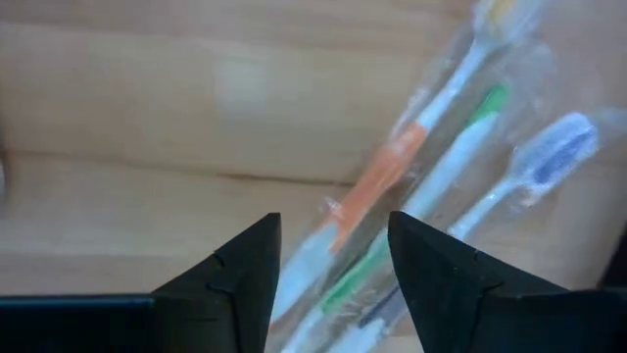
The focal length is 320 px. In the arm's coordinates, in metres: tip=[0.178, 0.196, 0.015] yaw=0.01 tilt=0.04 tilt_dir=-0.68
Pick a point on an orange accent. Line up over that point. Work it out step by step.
Orange accent: at (386, 170)
Going straight down, the gripper lands at: (334, 195)
Error right in the image ≈ 0.022 m
Error up in the image ≈ 0.010 m
Image right, in the arm's axes = (cos(yaw), sin(yaw)) = (cos(0.01), sin(0.01)) = (1.000, 0.010)
Image up, in the arm's axes = (-sin(yaw), cos(yaw)) = (-0.010, 1.000)
Move = error right * image right + error up * image up = 0.022 * (1.000, 0.010) + 0.010 * (-0.010, 1.000) = (0.022, 0.010) m
New position = tip + move = (0.178, 0.196) + (0.022, 0.010) = (0.200, 0.206) m
Length of the move = sqrt(0.022^2 + 0.010^2) = 0.024 m
Lined up to begin with (within 0.02 m)? 0.024 >= 0.02, so no
